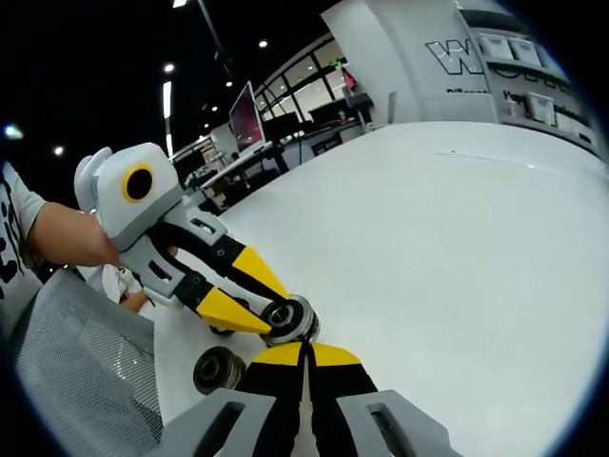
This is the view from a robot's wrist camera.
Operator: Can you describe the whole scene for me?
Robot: Two grippers with yellow-tipped black fingers are working at a white table, with round dark metal parts near its edge. A person's arm is visible on the left beside a grey mesh surface. Behind the table is an office-like room with a monitor, a dark ceiling with lights, and shelves on the right.
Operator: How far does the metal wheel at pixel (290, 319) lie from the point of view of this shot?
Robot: 122 mm from the camera.
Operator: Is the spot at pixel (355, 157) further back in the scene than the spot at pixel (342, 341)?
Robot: Yes.
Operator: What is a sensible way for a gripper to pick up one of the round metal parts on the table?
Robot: Grip it gently by its outer rim.
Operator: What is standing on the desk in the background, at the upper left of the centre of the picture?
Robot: It is a computer monitor.
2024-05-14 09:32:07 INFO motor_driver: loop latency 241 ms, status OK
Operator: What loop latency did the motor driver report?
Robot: 241 ms
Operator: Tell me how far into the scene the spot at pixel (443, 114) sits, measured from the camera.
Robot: The spot at pixel (443, 114) sits about 1274 mm away.
